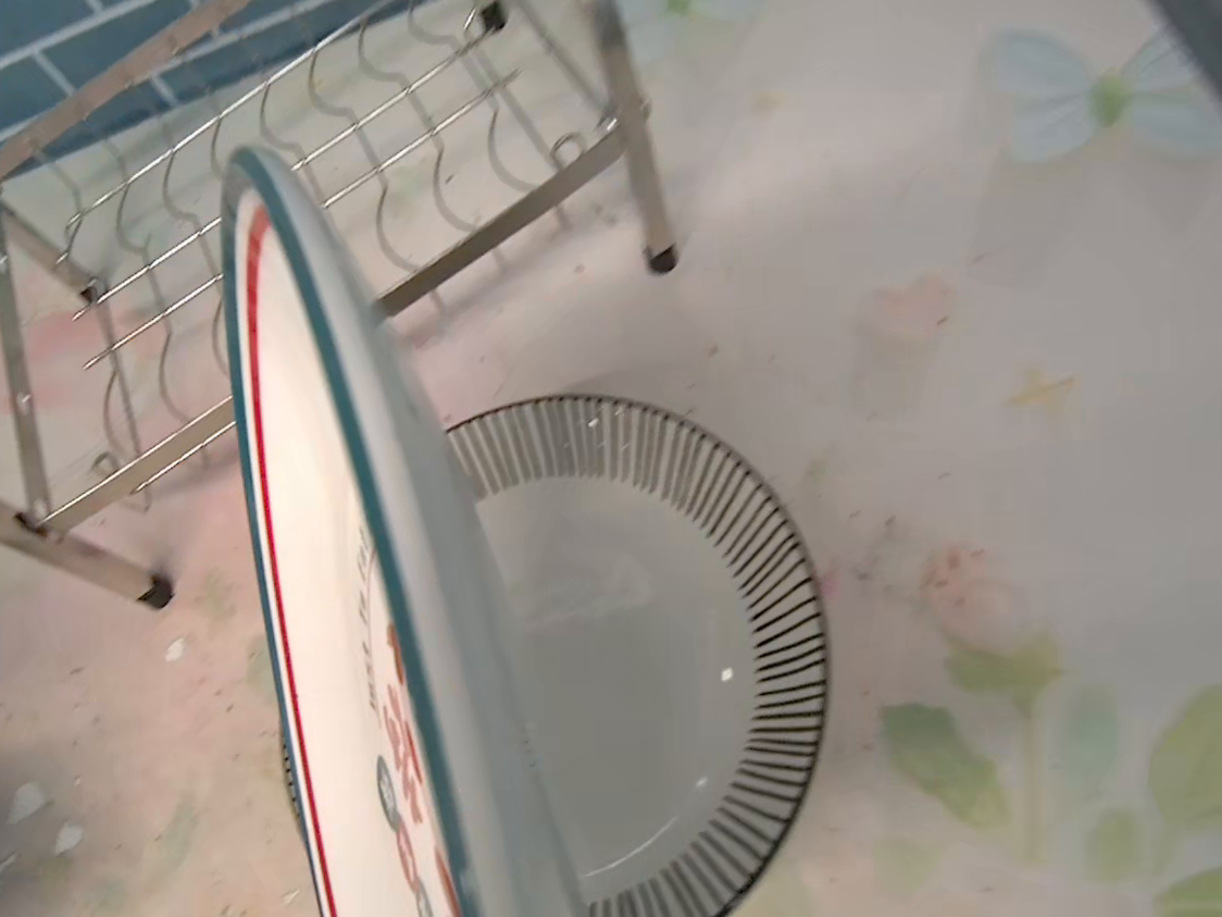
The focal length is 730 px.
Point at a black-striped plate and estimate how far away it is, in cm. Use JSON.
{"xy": [650, 552], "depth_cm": 29.7}
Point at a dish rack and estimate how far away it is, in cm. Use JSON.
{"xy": [433, 108], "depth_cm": 46.7}
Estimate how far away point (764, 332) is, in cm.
35.3
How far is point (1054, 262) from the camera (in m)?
0.329
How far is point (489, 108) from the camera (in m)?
0.453
